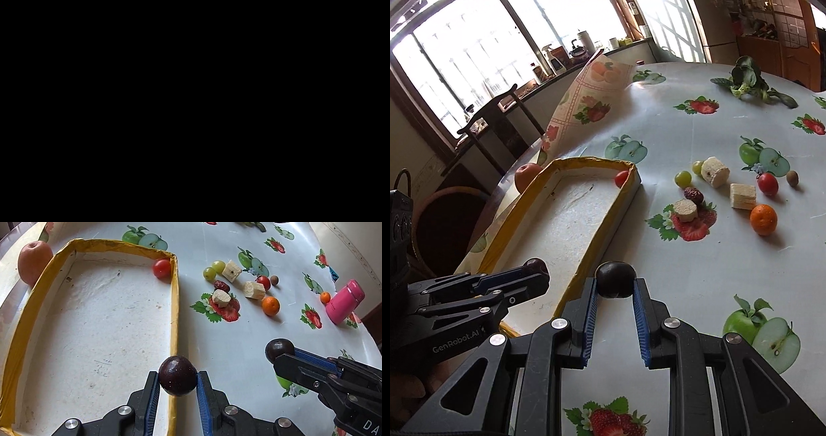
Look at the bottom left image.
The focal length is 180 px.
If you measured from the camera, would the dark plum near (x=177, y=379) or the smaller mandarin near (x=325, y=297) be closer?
the dark plum
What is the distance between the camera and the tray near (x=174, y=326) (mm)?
approximately 206 millimetres
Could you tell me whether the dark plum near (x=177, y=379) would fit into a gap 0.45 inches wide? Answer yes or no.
no
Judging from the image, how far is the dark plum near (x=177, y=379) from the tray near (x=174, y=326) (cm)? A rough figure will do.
approximately 10 centimetres
